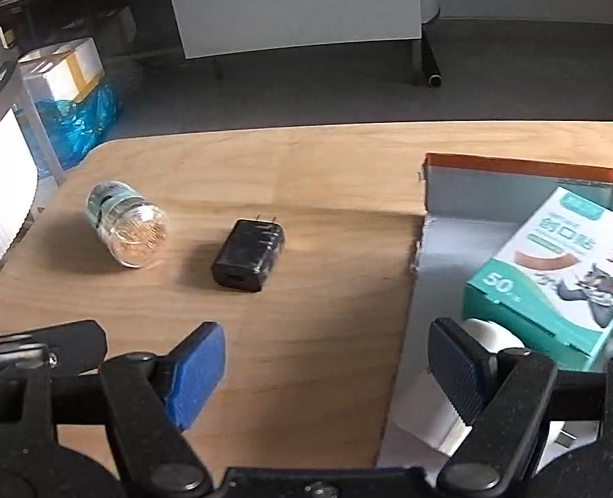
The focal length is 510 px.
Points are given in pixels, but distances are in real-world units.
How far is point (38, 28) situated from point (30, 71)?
315 millimetres

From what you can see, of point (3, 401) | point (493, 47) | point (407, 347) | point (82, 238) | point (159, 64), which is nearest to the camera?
point (3, 401)

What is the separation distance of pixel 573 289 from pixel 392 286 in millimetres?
120

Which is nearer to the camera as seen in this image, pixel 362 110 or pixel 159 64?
pixel 362 110

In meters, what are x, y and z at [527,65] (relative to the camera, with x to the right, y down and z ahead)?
(0.643, -0.526, 1.305)

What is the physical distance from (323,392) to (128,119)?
4.318 ft

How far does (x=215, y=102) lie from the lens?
1371 mm

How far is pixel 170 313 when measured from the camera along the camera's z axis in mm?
311

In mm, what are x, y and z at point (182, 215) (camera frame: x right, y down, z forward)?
(-96, -25, 385)

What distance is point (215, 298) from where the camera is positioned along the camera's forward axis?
0.315 m

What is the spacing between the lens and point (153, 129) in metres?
1.312

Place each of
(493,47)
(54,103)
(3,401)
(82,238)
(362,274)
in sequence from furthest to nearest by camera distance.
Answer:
(493,47), (54,103), (82,238), (362,274), (3,401)

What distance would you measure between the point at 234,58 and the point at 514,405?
1.659 meters

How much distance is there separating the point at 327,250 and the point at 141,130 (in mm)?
1141

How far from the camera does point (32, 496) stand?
0.051 meters

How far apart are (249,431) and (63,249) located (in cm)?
22.8

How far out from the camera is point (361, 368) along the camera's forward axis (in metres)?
0.265

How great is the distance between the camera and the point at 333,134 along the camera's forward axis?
44.2 centimetres

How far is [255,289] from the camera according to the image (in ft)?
1.027

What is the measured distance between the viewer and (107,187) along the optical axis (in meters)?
0.352

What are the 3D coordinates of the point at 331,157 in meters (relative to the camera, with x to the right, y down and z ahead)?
(0.020, -0.076, 0.415)

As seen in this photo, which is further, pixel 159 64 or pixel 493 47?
pixel 159 64

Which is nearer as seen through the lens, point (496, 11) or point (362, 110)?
point (362, 110)
